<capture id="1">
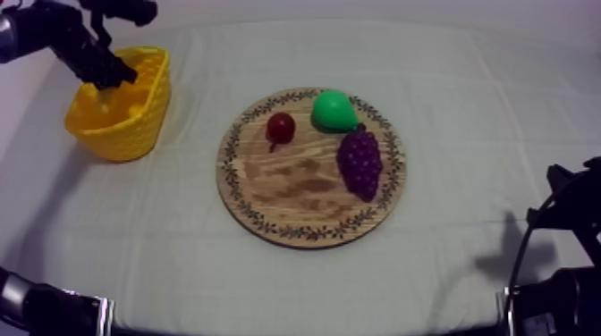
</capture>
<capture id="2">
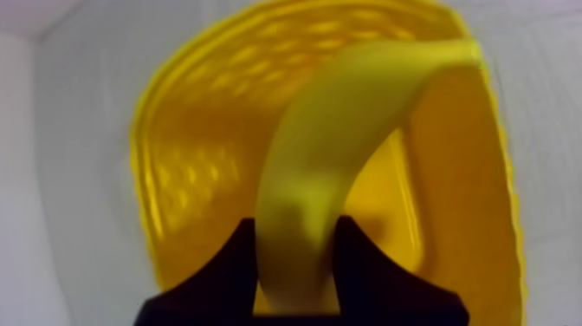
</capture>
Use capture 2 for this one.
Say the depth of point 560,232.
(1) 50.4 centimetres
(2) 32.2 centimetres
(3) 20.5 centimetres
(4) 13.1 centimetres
(3) 20.5 centimetres
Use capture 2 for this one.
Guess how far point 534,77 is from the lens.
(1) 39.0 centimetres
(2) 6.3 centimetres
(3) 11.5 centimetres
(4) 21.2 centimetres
(4) 21.2 centimetres
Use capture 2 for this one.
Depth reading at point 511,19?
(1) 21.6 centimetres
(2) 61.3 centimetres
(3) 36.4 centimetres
(1) 21.6 centimetres
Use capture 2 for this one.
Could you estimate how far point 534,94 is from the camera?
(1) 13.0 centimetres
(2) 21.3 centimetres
(2) 21.3 centimetres
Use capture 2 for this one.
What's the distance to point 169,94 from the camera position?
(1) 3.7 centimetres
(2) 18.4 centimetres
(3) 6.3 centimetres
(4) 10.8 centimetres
(2) 18.4 centimetres
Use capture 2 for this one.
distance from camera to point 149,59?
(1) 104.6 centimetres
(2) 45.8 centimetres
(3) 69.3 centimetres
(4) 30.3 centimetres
(4) 30.3 centimetres
